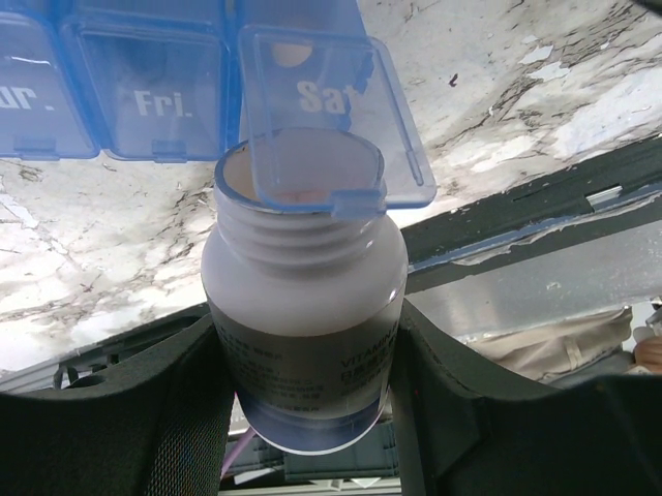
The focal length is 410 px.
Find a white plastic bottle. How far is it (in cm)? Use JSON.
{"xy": [304, 288], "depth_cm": 8.2}
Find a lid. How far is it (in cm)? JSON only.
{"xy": [336, 147], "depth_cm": 7.4}
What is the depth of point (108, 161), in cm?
13.2
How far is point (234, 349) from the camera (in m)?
0.096
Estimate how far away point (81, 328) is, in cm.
30.2
